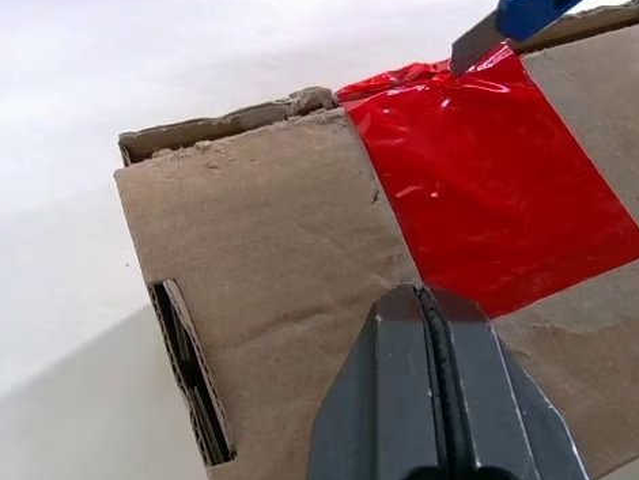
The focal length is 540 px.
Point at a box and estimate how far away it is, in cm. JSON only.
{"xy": [267, 238], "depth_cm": 10.9}
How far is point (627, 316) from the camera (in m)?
0.111
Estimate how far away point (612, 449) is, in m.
0.098
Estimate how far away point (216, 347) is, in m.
0.095
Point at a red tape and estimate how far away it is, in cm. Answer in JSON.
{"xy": [509, 218], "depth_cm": 12.0}
